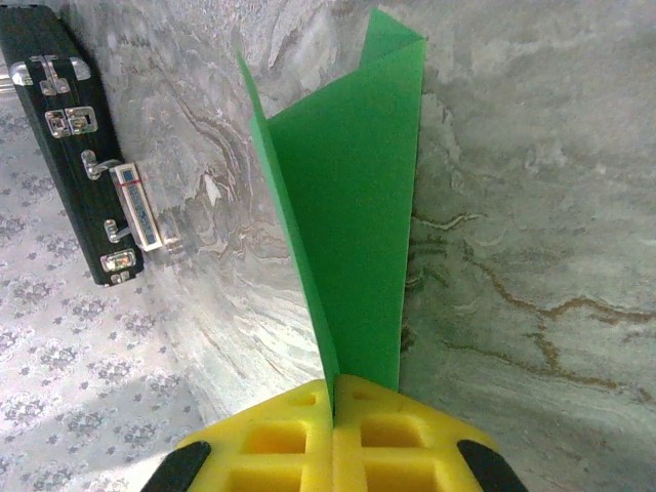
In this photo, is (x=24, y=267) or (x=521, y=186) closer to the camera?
(x=521, y=186)

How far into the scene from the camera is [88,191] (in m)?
0.443

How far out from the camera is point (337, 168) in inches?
4.28

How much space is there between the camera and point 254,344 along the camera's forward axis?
265 millimetres

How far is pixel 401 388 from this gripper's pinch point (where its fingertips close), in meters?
0.052

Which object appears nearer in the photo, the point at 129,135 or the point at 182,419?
the point at 129,135

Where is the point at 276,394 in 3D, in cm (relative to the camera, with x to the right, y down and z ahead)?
(-3.5, 9.7, 26.3)

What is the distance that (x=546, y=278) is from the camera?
7.9cm

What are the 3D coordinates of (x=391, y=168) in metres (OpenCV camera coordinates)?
(0.015, -0.020, 0.100)

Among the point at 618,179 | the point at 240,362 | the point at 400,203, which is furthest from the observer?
the point at 240,362

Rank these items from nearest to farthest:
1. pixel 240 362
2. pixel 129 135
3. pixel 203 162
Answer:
pixel 203 162, pixel 240 362, pixel 129 135

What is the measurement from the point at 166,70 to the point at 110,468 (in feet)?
2.206

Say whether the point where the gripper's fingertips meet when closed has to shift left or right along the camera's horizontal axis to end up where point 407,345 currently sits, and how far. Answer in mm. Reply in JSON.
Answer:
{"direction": "right", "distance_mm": 23}

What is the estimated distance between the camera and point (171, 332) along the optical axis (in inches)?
24.77

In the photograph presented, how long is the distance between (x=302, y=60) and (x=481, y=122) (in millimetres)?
64

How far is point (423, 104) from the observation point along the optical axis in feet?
0.294

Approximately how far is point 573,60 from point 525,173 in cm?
2.0

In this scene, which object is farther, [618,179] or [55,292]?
[55,292]

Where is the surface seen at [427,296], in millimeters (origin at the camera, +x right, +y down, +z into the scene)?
(27, 14, 110)

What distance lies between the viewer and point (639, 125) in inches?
2.32

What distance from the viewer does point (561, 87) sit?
0.066m

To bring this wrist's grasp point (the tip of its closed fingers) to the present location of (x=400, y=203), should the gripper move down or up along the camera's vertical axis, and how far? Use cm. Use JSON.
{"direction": "up", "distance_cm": 4.6}

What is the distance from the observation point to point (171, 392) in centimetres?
70.5

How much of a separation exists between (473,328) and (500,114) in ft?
0.171

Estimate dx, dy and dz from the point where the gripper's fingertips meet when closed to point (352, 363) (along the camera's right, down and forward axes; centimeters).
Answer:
(0.6, 0.0, 2.8)

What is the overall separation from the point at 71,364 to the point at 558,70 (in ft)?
2.531

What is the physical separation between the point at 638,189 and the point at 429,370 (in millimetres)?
77
